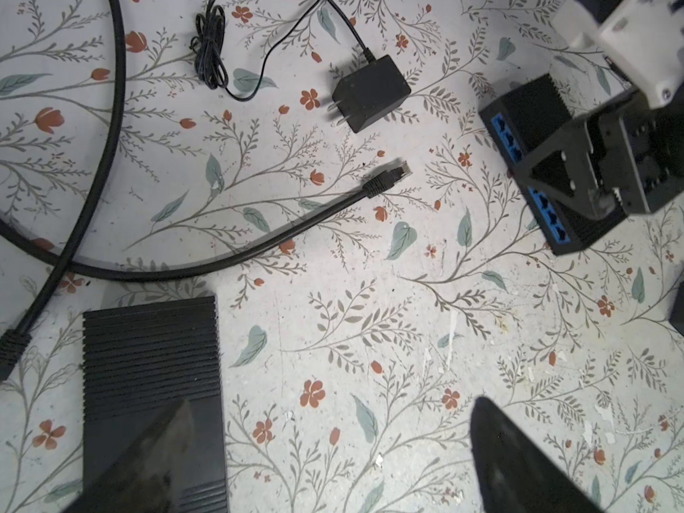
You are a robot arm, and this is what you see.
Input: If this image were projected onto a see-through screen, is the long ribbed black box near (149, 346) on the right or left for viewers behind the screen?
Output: Right
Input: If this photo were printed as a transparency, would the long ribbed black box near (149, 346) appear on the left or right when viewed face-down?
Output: Right
